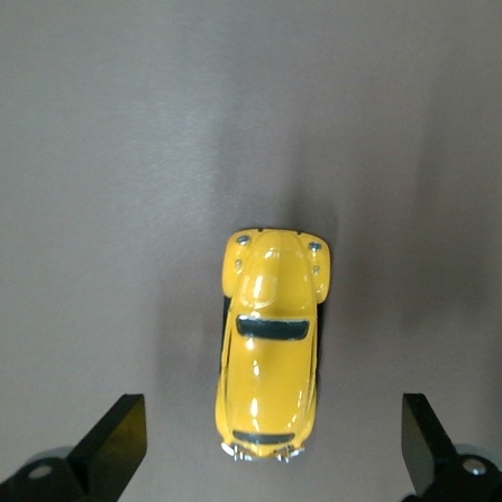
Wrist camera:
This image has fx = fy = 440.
the yellow beetle car at (x=277, y=268) maximum length (inches) ... 4.0
